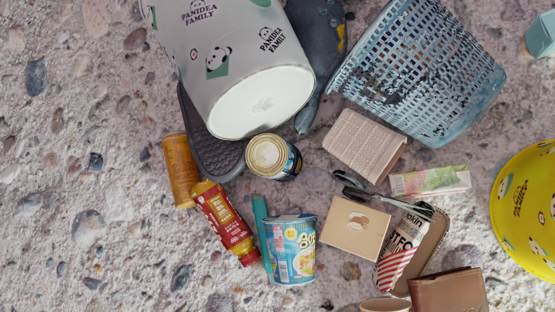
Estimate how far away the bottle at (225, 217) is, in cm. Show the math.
Edge pixels: (200, 182), (254, 262)
True size across the view ≈ 17.6 cm
Size in the image = √((254 - 200)² + (262 - 182)²) = 97 px
Focal length ≈ 400 px
Depth = focal length × true size / size in the image = 400 × 17.6 / 97 = 72.6 cm
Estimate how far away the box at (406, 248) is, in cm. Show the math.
Edge pixels: (436, 206), (383, 293)
True size across the view ≈ 16.4 cm
Size in the image = √((436 - 383)² + (293 - 206)²) = 102 px
Depth = focal length × true size / size in the image = 400 × 16.4 / 102 = 64.3 cm
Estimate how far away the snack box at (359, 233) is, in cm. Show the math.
Edge pixels: (325, 219), (383, 240)
True size across the view ≈ 10.1 cm
Size in the image = √((383 - 325)² + (240 - 219)²) = 62 px
Depth = focal length × true size / size in the image = 400 × 10.1 / 62 = 65.2 cm
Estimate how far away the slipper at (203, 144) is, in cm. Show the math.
Edge pixels: (179, 82), (228, 181)
True size across the view ≈ 21.2 cm
Size in the image = √((228 - 179)² + (181 - 82)²) = 110 px
Depth = focal length × true size / size in the image = 400 × 21.2 / 110 = 77.1 cm
